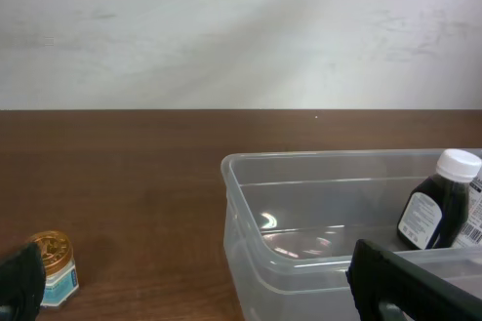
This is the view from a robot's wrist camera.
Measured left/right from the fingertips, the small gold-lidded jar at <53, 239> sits 116mm left.
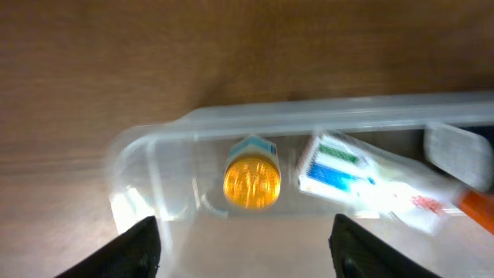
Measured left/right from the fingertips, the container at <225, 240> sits 22mm left.
